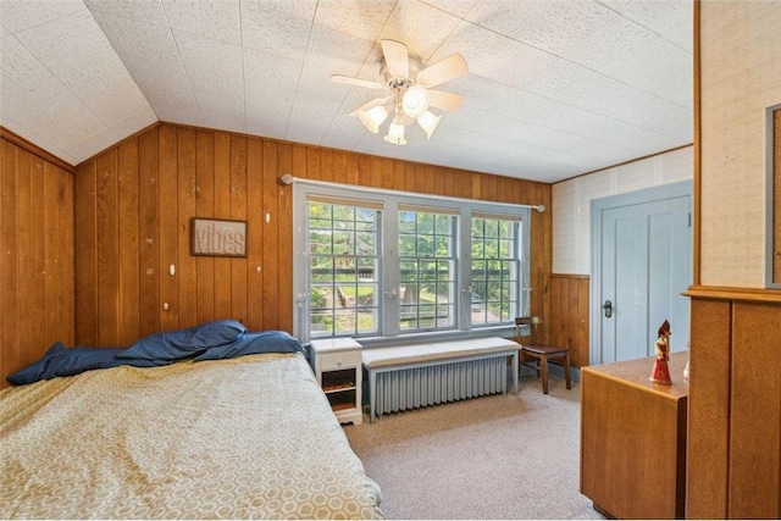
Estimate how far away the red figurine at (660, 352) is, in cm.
164.4
